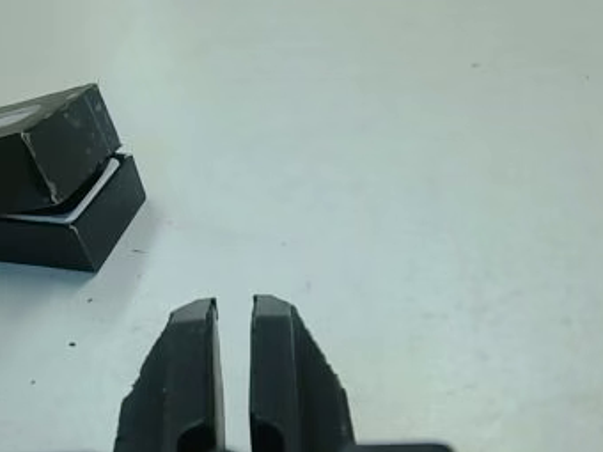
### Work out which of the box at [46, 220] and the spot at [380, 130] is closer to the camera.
the box at [46, 220]

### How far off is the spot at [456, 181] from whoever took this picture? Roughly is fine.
0.22 m

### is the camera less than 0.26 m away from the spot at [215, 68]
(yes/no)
no

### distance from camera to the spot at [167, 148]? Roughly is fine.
0.26 m

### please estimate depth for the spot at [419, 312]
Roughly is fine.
0.17 m

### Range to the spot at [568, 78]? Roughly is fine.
0.27 m

